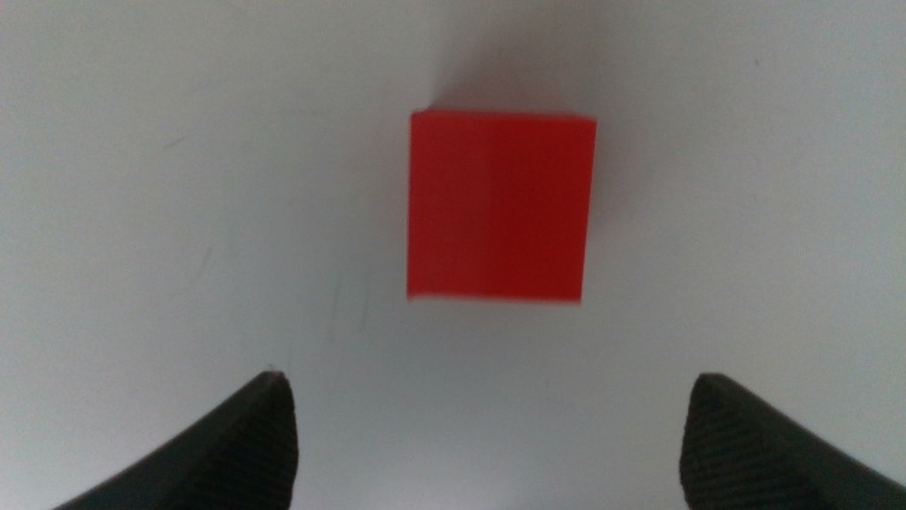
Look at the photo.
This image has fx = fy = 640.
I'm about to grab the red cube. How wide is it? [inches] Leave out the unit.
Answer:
1.8
